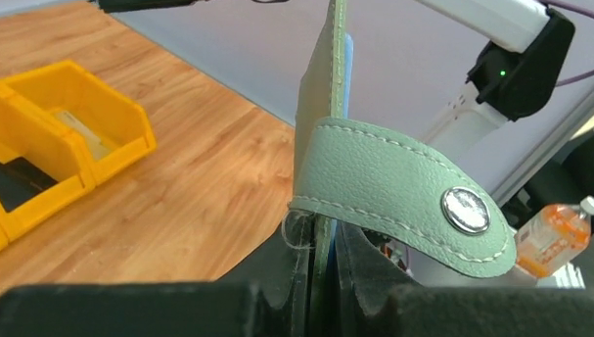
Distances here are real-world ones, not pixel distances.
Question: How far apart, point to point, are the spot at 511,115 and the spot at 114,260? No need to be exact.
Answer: 518 mm.

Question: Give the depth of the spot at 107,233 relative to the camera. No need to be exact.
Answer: 563 mm.

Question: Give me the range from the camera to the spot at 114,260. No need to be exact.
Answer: 541 mm.

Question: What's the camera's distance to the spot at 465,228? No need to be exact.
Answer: 82 mm.

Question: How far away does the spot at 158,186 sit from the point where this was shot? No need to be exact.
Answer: 652 mm.

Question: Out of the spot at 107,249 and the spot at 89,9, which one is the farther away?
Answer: The spot at 89,9.

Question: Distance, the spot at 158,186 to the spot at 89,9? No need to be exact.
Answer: 506 mm.

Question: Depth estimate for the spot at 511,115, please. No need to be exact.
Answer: 489 mm.

